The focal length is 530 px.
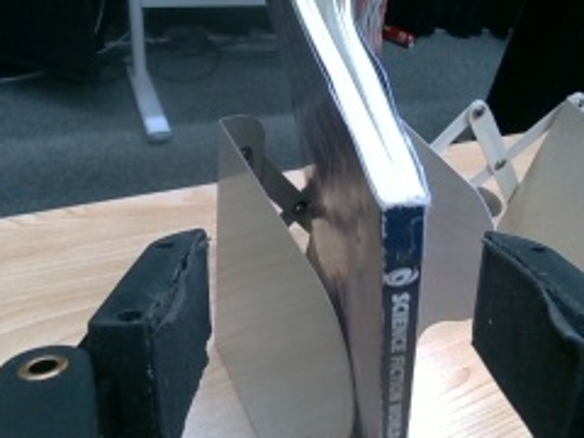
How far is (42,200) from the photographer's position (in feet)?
4.403

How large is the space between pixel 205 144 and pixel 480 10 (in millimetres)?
1604

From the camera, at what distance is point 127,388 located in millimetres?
70

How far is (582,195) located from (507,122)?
1353 mm

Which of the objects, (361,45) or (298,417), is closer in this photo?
(361,45)

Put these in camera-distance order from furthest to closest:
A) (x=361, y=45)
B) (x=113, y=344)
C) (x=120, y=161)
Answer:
(x=120, y=161)
(x=361, y=45)
(x=113, y=344)

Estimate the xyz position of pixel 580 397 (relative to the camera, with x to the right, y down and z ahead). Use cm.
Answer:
(3.8, 2.4, 6.9)

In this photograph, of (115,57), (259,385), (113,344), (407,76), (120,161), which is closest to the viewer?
(113,344)

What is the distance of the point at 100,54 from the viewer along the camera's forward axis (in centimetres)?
190.2

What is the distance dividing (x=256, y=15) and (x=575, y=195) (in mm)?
2040

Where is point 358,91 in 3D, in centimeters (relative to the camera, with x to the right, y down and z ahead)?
(1.2, -2.3, 9.7)

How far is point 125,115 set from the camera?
1665mm

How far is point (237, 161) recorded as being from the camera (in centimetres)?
22.4

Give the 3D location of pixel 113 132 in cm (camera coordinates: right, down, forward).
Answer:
(-53.5, -25.7, 159.3)

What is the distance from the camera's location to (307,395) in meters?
0.202

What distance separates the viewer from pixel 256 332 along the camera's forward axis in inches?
9.95

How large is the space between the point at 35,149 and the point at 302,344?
1.505 metres

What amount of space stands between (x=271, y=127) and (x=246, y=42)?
59.8cm

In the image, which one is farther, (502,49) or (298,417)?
(502,49)

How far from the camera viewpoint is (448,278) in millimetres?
277

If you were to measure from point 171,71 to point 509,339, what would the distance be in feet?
6.403

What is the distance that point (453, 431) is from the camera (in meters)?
0.321
